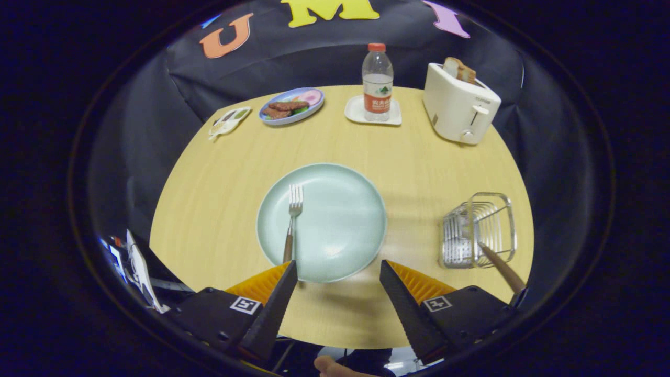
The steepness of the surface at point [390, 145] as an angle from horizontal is 0°.
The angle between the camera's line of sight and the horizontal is 61°.
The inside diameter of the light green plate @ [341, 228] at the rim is 20.3 cm.
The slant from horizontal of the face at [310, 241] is 1°.
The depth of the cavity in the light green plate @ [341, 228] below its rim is 2.1 cm.
